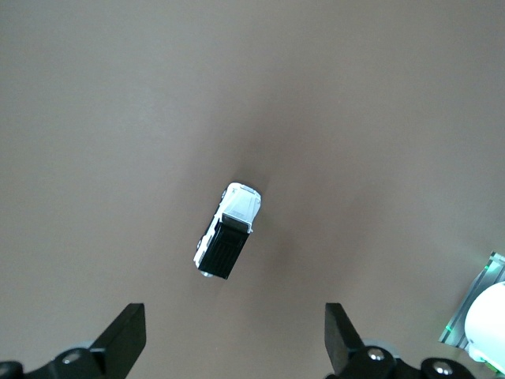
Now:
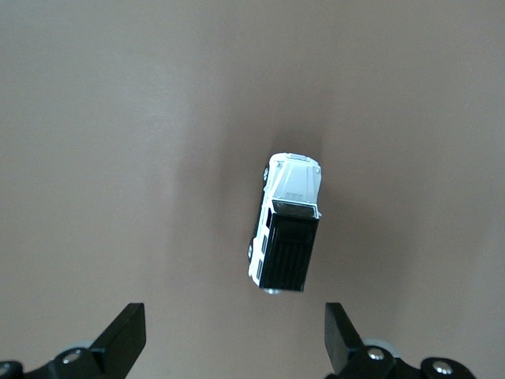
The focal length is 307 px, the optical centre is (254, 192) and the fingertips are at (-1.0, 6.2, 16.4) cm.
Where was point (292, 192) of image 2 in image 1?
[237, 211]
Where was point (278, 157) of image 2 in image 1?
[234, 185]
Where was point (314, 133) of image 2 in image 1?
[265, 174]
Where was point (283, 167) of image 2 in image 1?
[235, 193]
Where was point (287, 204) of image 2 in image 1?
[232, 218]
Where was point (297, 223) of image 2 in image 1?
[235, 232]
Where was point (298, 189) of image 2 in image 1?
[242, 210]
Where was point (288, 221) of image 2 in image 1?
[229, 230]
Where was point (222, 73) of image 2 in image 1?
[212, 118]
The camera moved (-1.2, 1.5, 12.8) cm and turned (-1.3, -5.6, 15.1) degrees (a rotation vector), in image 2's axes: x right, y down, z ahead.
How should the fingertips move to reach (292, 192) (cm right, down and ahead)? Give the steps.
Match in image 1: (237, 211)
Lens distortion: small
Without the rotation = (237, 211) rotated by (1.3, 5.6, -15.1) degrees = (271, 204)
Shift in x = 271 − 292 = -21 px
Pixels from centre = 271 − 254 = 17 px
Depth = (focal length × move right − pixels from centre × move ahead) ÷ shift = (307 × (-1.2) − 17 × 12.8) ÷ (-21) = (-368.4 − 217.6) ÷ (-21) = -586 ÷ (-21) = 27.9 cm
Right of the camera = (x − centre x) × depth ÷ focal length = (292 − 254) × 27.9 ÷ 307 = 3.5 cm
Down from the camera = (y − centre y) × depth ÷ focal length = (192 − 192) × 27.9 ÷ 307 = 0.0 cm
Offset = (right, down, depth) − fingertips = (3.5, 0.0, 27.9) − (-1.0, 6.2, 16.4) = (4.5, -6.2, 11.5) cm
Is that point where the fingertips would close? no
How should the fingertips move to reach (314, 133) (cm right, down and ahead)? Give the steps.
Match in image 1: (265, 174)
Lens distortion: small
Without the rotation = (265, 174) rotated by (1.3, 5.6, -15.1) degrees = (289, 161)
Shift in y = 161 − 133 = 28 px
Pixels from centre = 161 − 192 = -31 px
Depth = (focal length × move down − pixels from centre × move ahead) ÷ shift = (307 × 1.5 − (-31) × 12.8) ÷ 28 = (460.5 − (-396.8)) ÷ 28 = 857.3 ÷ 28 = 30.6 cm
Right of the camera = (x − centre x) × depth ÷ focal length = (314 − 254) × 30.6 ÷ 307 = 6.0 cm
Down from the camera = (y − centre y) × depth ÷ focal length = (133 − 192) × 30.6 ÷ 307 = -5.9 cm
Offset = (right, down, depth) − fingertips = (6.0, -5.9, 30.6) − (-1.0, 6.2, 16.4) = (7.0, -12.1, 14.2) cm
Is that point where the fingertips would close? no
